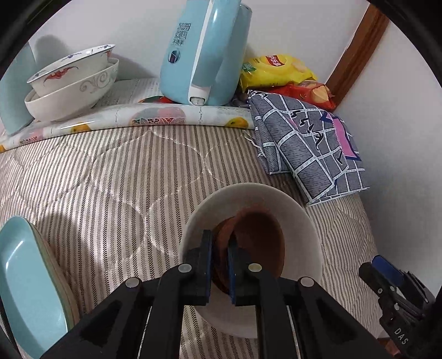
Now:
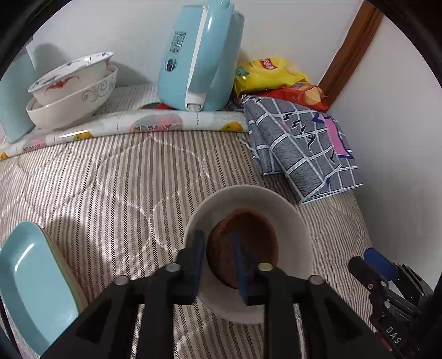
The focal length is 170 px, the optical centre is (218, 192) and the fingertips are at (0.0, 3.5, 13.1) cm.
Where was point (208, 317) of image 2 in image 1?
[206, 327]
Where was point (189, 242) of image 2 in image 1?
[192, 243]
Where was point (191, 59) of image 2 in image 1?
[195, 52]
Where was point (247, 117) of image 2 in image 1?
[253, 113]
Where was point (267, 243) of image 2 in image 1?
[275, 245]
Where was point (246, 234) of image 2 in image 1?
[251, 237]
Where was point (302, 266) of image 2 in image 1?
[309, 272]
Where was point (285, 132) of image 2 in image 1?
[293, 129]
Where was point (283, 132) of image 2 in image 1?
[291, 129]
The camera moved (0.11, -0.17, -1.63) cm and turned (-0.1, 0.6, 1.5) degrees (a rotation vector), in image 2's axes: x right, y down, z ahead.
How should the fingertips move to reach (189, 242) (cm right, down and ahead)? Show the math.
Match in image 1: (192, 243)
Lens distortion: small
Without the rotation = (192, 243) rotated by (0.1, -0.6, -1.5) degrees = (192, 243)
Disparity in x = 192 - 189 = 3 px, too small to triangulate
Depth by eye ≈ 11.8 cm
Right of the camera ≈ -2.1 cm
Down from the camera ≈ 3.7 cm
From the fingertips = (right, down, depth) - fingertips = (-2.1, 3.7, 11.8) - (0.0, 3.5, 13.1) = (-2.1, 0.2, -1.3) cm
Between the fingers? maybe
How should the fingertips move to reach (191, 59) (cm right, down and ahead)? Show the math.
Match in image 1: (195, 52)
Lens distortion: too large to triangulate
Depth by eye ≈ 19.1 cm
Right of the camera ≈ -4.0 cm
Down from the camera ≈ -19.4 cm
From the fingertips = (right, down, depth) - fingertips = (-4.0, -19.4, 19.1) - (0.0, 3.5, 13.1) = (-4.0, -22.9, 6.0) cm
Between the fingers? no
